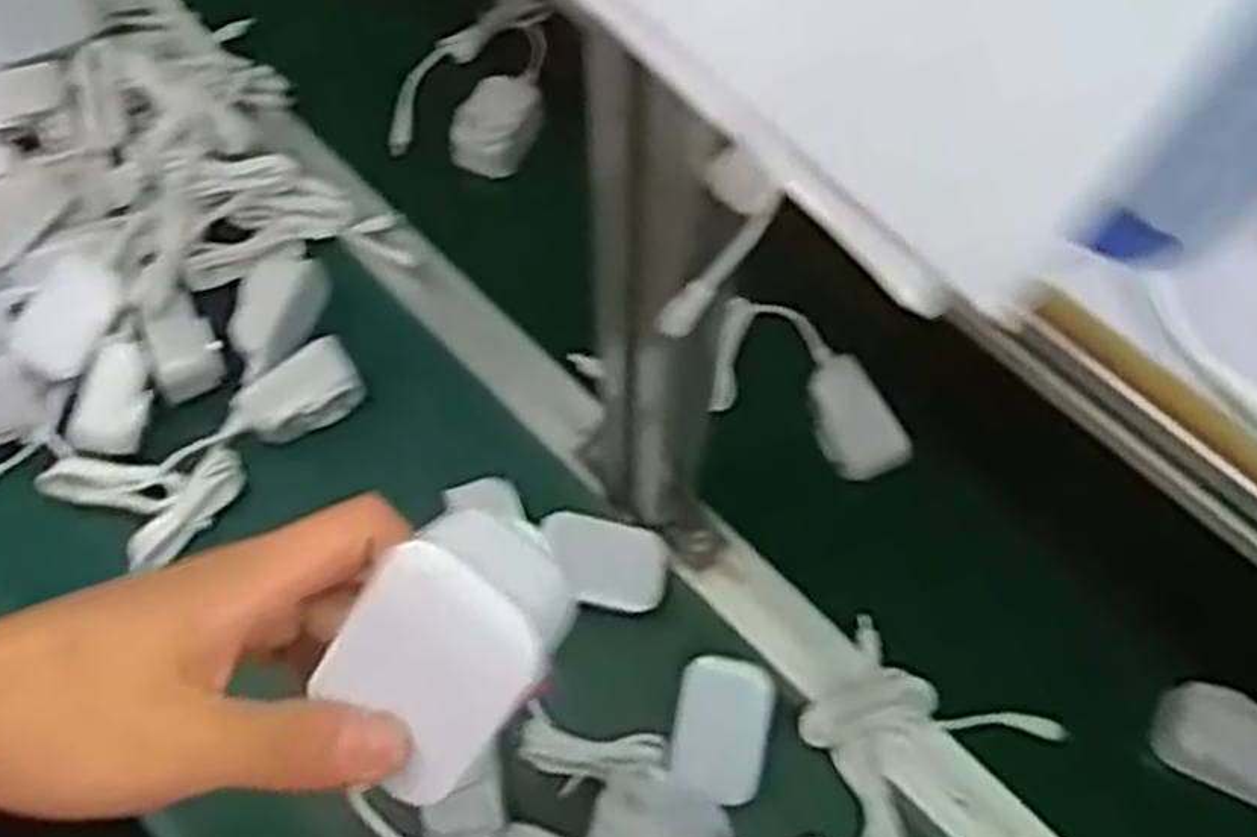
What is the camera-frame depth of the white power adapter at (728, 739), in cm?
61.9
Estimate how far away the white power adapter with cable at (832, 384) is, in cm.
71.4
